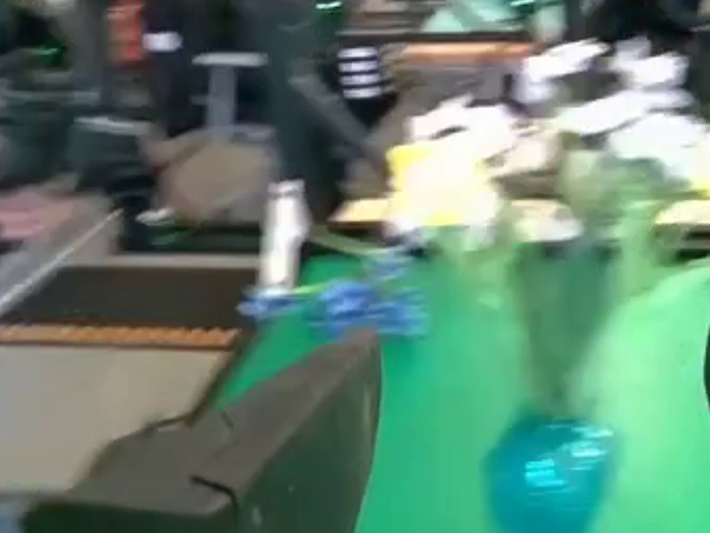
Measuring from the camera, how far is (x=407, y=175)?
322 mm

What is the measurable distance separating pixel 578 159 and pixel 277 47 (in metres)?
0.533

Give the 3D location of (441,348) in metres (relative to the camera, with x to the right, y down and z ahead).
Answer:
(0.092, 0.085, 0.708)

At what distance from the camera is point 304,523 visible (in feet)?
0.242

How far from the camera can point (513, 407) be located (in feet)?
1.998

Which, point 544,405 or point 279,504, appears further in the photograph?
point 544,405

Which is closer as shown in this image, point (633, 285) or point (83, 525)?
point (83, 525)

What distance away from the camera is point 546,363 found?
401 mm

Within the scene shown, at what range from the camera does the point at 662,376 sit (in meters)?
0.614

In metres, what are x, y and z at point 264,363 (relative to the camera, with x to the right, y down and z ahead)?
(-0.088, 0.099, 0.727)

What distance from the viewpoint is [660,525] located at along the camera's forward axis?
0.472 m

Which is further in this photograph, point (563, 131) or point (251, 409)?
point (563, 131)

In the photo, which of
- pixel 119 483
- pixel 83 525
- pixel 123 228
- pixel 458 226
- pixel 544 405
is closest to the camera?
pixel 83 525

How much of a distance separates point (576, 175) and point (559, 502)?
21.5 centimetres

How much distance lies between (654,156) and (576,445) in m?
0.196

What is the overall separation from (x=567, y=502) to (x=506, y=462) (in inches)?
1.84

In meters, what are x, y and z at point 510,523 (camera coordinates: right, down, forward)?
(0.107, 0.176, 0.457)

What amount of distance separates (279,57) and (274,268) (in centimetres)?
24.7

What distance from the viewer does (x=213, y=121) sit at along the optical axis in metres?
2.836

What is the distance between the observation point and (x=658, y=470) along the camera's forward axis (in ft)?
1.696

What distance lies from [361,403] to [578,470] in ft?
1.236

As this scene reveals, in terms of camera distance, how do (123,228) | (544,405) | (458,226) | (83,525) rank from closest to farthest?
(83,525) < (458,226) < (544,405) < (123,228)

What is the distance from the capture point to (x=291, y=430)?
7.1 centimetres
